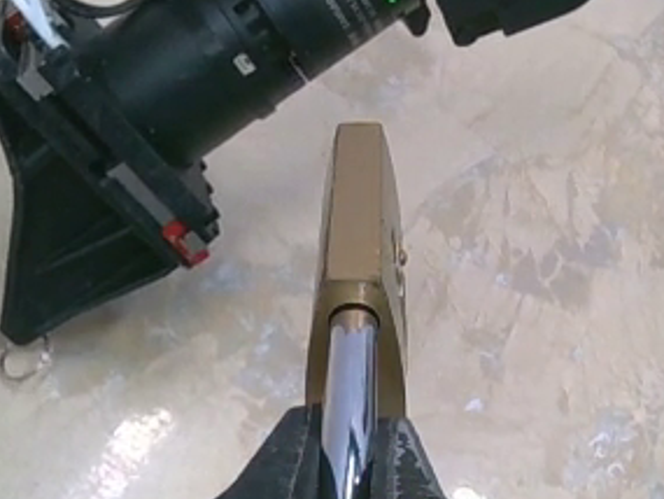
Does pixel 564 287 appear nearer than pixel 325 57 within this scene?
No

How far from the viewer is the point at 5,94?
298 mm

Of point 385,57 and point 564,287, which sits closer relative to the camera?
point 564,287

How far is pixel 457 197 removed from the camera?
488mm

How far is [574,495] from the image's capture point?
1.353 feet

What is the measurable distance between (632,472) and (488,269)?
124 mm

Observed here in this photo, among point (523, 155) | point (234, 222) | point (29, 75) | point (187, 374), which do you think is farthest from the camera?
point (523, 155)

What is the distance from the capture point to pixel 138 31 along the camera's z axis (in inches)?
12.09

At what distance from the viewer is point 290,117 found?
48.4cm

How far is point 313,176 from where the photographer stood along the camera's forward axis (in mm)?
468

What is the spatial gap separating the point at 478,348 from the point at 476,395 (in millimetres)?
25

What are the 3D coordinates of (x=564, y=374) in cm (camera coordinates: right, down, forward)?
(11.7, 6.3, 44.7)

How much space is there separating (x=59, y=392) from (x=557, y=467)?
0.738 feet

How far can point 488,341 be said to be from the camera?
17.51 inches

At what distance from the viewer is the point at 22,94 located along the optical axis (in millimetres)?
298

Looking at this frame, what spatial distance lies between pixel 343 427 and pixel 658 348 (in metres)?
0.39

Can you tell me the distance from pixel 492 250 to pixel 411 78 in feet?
0.39

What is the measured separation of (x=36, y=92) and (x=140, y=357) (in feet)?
0.46

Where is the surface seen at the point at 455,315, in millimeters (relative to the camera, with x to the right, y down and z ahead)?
(62, 33, 447)

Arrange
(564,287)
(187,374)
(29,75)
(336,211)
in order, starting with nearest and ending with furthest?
(336,211) < (29,75) < (187,374) < (564,287)

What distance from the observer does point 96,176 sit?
31.4cm

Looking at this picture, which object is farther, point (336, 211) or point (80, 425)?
point (80, 425)

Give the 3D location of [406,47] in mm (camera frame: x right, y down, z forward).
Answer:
(45, -118, 538)
